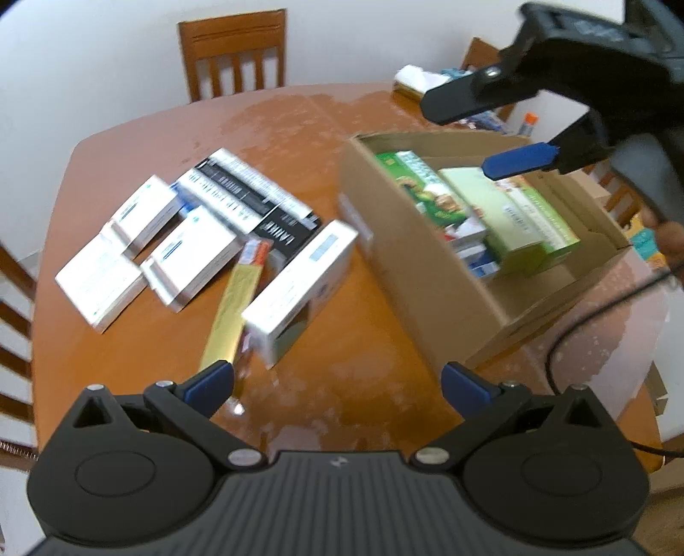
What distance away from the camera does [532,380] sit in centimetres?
26.8

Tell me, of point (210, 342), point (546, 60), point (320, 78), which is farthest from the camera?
point (320, 78)

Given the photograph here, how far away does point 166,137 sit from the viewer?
17.27 inches

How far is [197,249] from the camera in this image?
0.882 feet

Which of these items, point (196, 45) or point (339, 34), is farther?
point (339, 34)

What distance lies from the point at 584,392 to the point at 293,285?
19.1 centimetres

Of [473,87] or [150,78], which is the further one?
[150,78]

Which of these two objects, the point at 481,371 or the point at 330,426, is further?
the point at 481,371

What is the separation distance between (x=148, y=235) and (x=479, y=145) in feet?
1.33

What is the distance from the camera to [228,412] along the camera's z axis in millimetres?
223

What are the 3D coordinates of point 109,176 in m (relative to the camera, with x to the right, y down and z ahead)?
(-0.349, -0.169, 0.371)

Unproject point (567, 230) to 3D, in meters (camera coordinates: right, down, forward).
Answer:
(0.304, -0.076, 0.341)

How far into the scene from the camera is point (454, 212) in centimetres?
26.8

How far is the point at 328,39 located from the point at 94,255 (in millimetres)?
1207

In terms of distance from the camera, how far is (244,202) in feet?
0.97

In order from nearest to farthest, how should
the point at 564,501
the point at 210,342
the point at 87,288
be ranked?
the point at 564,501
the point at 210,342
the point at 87,288

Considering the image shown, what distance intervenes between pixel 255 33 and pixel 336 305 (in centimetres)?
107.0

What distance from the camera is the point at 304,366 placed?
0.26 metres

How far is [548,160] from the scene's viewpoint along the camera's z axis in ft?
0.57

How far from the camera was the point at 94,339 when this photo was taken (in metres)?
0.23

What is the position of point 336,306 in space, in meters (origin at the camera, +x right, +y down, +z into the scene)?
(-0.002, 0.017, 0.292)

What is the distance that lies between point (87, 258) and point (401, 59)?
1.47 meters

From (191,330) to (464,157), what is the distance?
14.45 inches
